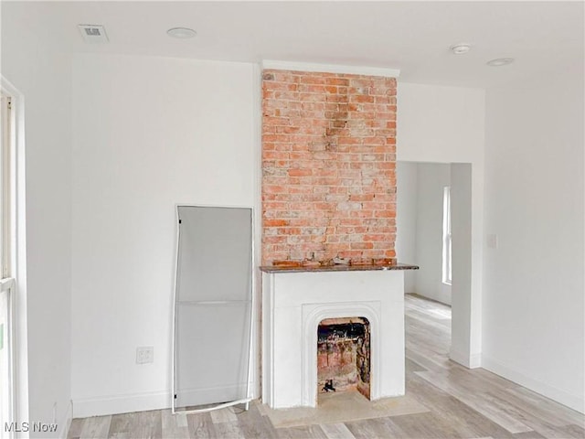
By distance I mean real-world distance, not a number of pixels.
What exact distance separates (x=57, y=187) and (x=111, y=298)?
3.36ft

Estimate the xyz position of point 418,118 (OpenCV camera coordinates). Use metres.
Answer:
(1.11, -0.90, 4.44)

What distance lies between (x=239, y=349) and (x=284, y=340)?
14.5 inches

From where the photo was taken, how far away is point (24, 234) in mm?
2195

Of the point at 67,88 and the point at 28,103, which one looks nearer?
the point at 28,103

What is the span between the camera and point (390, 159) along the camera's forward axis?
4043 mm

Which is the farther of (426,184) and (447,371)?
(426,184)

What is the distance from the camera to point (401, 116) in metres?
4.39

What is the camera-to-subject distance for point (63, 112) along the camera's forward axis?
3.18 metres

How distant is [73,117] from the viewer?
355cm

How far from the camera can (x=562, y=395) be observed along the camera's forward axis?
3.86 metres

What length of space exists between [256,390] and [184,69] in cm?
252

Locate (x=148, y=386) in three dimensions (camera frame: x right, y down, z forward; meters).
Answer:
(-1.07, 1.24, 3.72)

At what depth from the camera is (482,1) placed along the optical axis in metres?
2.66

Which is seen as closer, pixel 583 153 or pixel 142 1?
pixel 142 1

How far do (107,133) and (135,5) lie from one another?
1148 millimetres

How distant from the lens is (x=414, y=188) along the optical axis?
9.04 meters

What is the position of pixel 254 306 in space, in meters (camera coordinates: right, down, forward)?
(-0.29, 0.68, 3.89)

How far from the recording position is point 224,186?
383 centimetres

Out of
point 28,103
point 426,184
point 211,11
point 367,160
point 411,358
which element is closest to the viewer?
point 28,103

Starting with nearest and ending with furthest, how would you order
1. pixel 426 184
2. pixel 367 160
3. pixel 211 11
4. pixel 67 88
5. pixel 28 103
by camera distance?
pixel 28 103 < pixel 211 11 < pixel 67 88 < pixel 367 160 < pixel 426 184

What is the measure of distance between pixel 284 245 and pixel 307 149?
76cm

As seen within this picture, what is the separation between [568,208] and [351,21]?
7.39 ft
